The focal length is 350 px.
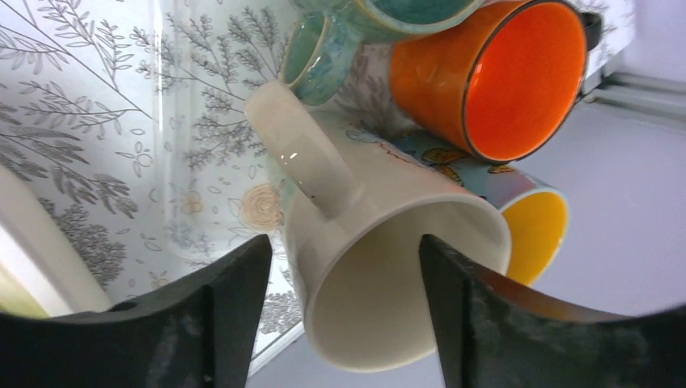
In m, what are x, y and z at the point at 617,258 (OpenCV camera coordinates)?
(0.230, 0.051, 0.294)

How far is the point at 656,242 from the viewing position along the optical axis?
0.286 metres

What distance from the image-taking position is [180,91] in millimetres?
201

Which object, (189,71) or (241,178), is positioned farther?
(241,178)

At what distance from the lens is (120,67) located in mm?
185

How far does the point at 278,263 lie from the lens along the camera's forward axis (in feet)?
0.929

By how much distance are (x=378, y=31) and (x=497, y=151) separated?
10.9 centimetres

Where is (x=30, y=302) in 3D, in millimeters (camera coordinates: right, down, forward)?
(-130, 43, 143)

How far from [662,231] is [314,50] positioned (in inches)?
12.66

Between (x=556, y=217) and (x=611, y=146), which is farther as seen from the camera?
(x=611, y=146)

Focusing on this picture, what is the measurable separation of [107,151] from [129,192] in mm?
28

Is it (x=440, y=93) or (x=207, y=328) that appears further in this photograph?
(x=440, y=93)

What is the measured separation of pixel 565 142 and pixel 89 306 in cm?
43.1

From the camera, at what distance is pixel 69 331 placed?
0.144 ft

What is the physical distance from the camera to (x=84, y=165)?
198mm

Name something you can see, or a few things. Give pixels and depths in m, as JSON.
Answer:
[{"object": "orange mug", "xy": [518, 77], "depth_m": 0.236}, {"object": "yellow-lined mug", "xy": [538, 230], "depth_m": 0.219}, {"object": "teal mug", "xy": [323, 48], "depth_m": 0.153}, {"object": "cream mug", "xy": [380, 267], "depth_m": 0.191}]

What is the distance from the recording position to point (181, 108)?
0.673 ft

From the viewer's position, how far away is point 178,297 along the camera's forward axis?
0.081 meters
